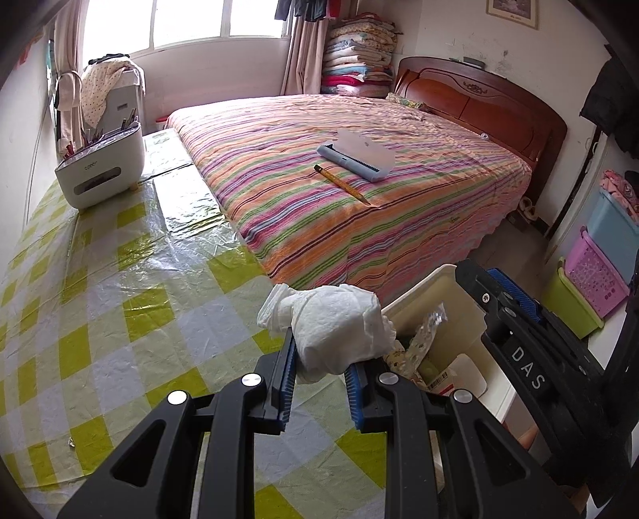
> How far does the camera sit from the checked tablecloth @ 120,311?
19.5 centimetres
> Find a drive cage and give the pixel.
Not in the image
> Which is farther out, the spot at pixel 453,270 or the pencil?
The pencil
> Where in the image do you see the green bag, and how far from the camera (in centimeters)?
Can't see any green bag
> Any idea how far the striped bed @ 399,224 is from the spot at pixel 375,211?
6.5 centimetres
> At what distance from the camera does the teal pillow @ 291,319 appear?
Teal pillow not found
